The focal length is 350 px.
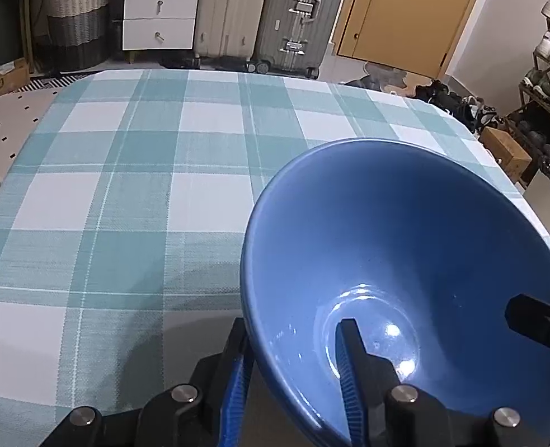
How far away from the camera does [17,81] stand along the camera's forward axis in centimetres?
144.9

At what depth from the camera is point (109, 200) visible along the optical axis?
1.112ft

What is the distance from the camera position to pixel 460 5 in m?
2.117

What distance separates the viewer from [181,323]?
26.4cm

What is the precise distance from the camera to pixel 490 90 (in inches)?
86.20

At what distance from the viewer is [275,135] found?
18.96 inches

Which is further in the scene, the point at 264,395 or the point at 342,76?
the point at 342,76

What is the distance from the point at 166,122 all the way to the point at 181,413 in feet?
1.478

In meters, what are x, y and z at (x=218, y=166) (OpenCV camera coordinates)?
(-0.069, -0.069, 0.410)

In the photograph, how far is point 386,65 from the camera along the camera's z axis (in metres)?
2.536

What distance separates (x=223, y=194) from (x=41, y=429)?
297mm

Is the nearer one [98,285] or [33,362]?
[33,362]

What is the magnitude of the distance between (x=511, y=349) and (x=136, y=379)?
255mm

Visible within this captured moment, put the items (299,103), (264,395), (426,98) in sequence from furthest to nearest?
(426,98)
(299,103)
(264,395)

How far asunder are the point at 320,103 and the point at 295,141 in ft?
0.499

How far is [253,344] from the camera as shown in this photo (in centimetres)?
10.4

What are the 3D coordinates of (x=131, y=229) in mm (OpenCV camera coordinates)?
(-143, 5, 320)

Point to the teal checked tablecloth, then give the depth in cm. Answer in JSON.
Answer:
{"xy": [125, 179], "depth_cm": 36.6}
